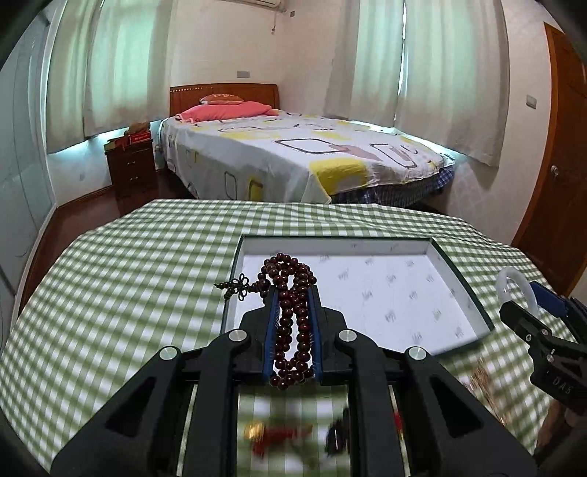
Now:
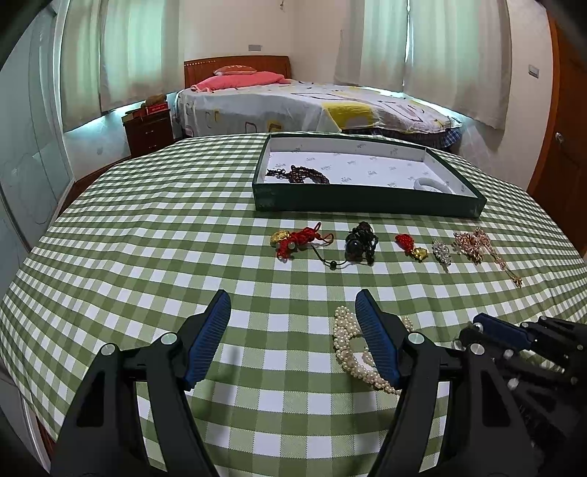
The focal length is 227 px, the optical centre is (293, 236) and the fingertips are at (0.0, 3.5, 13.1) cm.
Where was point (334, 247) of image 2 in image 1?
[314, 438]
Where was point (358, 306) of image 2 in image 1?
out of view
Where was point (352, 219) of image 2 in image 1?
[337, 394]
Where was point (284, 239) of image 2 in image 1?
[259, 441]
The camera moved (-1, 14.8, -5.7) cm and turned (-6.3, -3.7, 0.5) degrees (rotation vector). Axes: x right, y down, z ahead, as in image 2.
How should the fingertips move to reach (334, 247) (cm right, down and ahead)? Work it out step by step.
Match in image 1: (314, 438)
Lens distortion: too large to triangulate
Estimated depth ~ 20.9 cm
Right of the camera = (x - centre x) * depth / focal length = (334 - 293) * 20.9 / 227 = 3.8 cm
Down from the camera = (y - centre y) * depth / focal length = (247 - 236) * 20.9 / 227 = 1.0 cm
From the fingertips = (right, down, depth) - fingertips = (3.8, 1.0, 20.9) - (0.0, 3.5, 13.1) = (3.8, -2.5, 7.8) cm
If I closed now, would that point be between the fingertips? no
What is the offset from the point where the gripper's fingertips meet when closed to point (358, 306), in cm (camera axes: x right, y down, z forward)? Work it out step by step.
Match in image 1: out of view, so can't triangulate
Estimated depth ~ 11.1 cm
Right of the camera ~ 3.4 cm
Down from the camera ~ 3.6 cm
From the fingertips = (right, down, depth) - fingertips = (3.4, 3.6, 11.1) - (0.0, 3.5, 13.1) = (3.4, 0.1, -2.0) cm
If I closed now, would that point be between the fingertips? maybe
